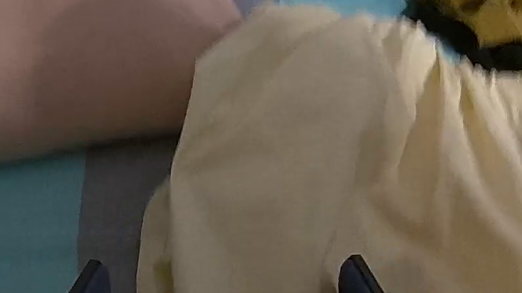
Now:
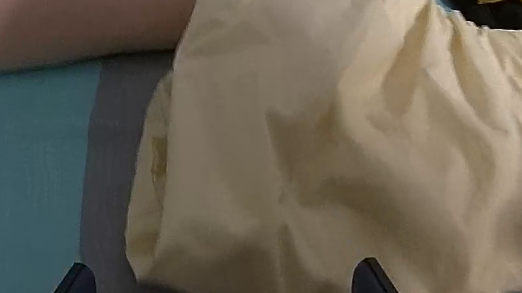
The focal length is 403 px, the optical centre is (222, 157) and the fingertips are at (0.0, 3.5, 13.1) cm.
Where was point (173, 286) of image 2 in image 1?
out of view
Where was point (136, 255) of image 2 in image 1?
out of view
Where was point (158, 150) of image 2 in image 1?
[162, 280]
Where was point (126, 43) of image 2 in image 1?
[112, 129]
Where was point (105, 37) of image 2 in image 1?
[88, 121]
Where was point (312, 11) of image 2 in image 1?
[321, 84]
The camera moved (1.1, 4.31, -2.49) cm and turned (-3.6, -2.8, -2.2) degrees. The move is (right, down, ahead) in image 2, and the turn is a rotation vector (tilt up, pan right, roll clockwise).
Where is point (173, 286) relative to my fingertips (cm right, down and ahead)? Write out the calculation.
Same point in image 1: out of view, so can't triangulate
Depth by eye ≈ 14.0 cm
Right of the camera ≈ -1.8 cm
Down from the camera ≈ 4.7 cm
From the fingertips = (right, down, depth) - fingertips = (-1.8, 4.7, 14.0) - (0.0, 3.5, 13.1) = (-1.8, 1.2, 0.9) cm
Between the fingers? maybe
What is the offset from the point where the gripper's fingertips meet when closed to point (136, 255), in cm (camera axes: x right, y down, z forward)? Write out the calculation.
Same point in image 1: out of view, so can't triangulate
Depth by eye ≈ 15.0 cm
Right of the camera ≈ -3.3 cm
Down from the camera ≈ 3.8 cm
From the fingertips = (right, down, depth) - fingertips = (-3.3, 3.8, 15.0) - (0.0, 3.5, 13.1) = (-3.3, 0.3, 1.9) cm
Between the fingers? no
